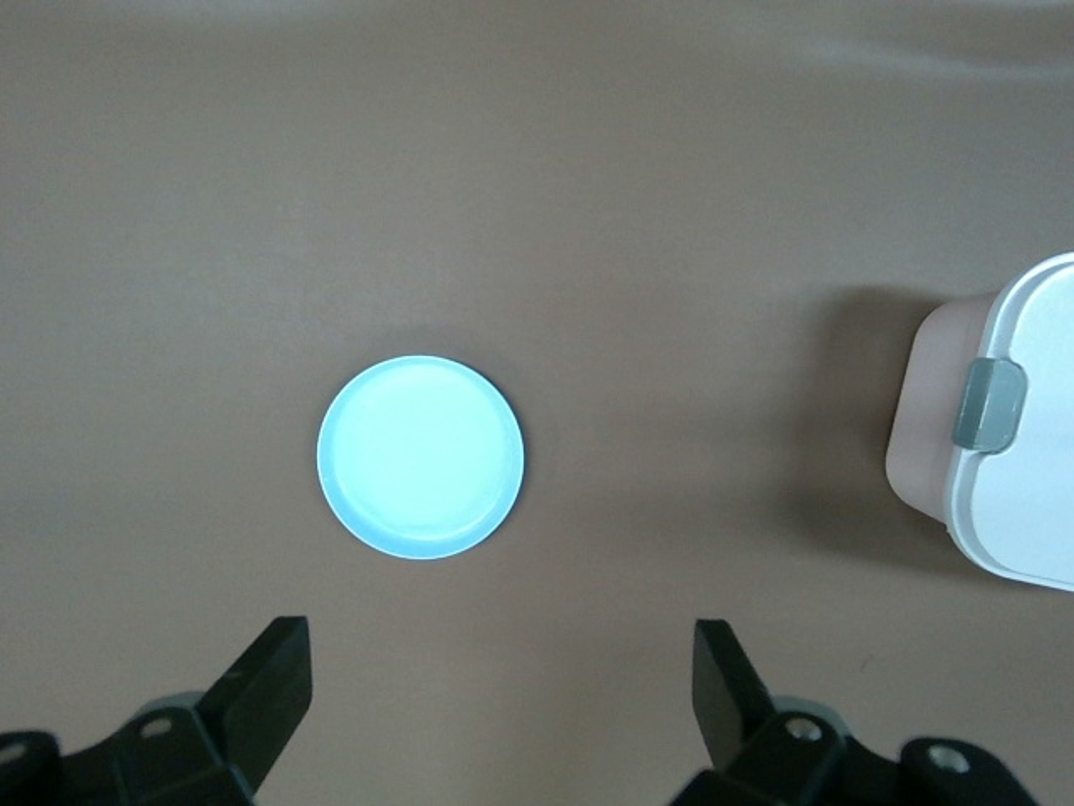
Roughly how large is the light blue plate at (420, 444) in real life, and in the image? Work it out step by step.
Physical size ≈ 18.5 cm
Edge pixels: (318, 457), (522, 457)
Apparent size = 522 − 318 = 204 px
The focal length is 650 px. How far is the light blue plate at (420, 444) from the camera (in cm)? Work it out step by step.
Depth = focal length × physical size ÷ apparent size = 650 × 18.5 ÷ 204 = 58.9 cm
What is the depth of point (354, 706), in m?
0.63
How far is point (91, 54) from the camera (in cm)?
56.7
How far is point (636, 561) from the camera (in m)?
0.62
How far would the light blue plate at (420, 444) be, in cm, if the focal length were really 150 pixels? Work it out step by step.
Depth = focal length × physical size ÷ apparent size = 150 × 18.5 ÷ 204 = 13.6 cm
